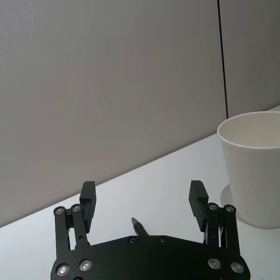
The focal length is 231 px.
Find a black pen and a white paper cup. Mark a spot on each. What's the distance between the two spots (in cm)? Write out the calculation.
Black pen: pixel (138, 225), depth: about 30.3 cm
White paper cup: pixel (266, 169), depth: about 21.1 cm
Offset across the image: about 14.5 cm
Depth offset = 30.3 - 21.1 = 9.2 cm
Distance = sqrt(offset across the image^2 + depth offset^2) = sqrt(14.5^2 + 9.2^2) = 17.2 cm
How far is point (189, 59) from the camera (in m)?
0.418
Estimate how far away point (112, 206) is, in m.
0.361
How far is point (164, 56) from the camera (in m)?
0.397
